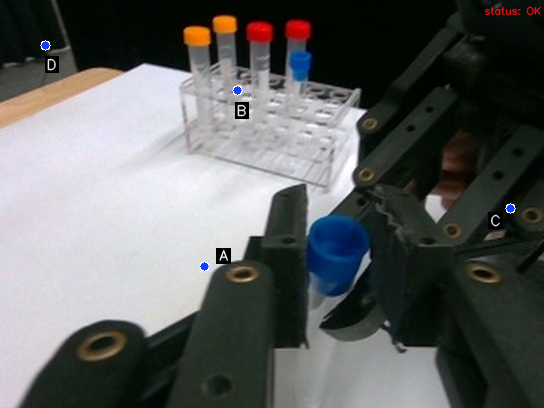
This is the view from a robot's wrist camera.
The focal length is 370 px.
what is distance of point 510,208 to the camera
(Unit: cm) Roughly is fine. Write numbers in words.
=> eleven centimetres
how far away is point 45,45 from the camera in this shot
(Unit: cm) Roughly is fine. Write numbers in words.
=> two hundred twenty-four centimetres
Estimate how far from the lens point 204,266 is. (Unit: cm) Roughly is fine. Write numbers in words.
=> twenty-seven centimetres
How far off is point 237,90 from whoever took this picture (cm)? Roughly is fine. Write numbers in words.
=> thirty-seven centimetres
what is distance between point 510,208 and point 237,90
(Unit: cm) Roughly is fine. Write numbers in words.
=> thirty-one centimetres
